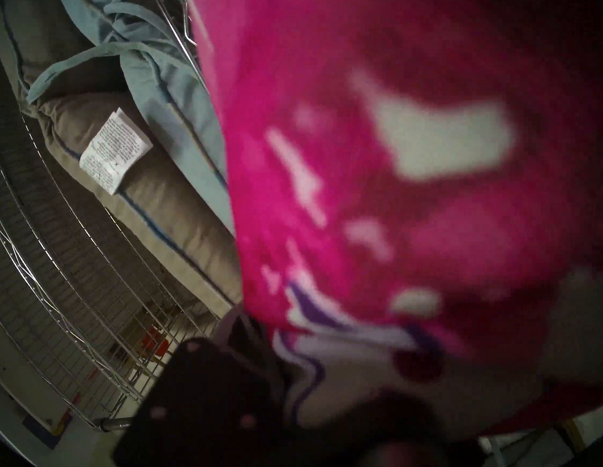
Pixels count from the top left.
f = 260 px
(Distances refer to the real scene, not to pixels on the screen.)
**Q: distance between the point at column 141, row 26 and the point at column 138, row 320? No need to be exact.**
746mm

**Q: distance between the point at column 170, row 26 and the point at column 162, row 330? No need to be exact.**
862mm

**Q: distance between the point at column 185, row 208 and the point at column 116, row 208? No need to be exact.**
87mm

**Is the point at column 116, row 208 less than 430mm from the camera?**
yes

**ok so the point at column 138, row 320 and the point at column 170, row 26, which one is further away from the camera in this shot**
the point at column 138, row 320

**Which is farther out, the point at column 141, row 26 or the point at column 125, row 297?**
the point at column 125, row 297

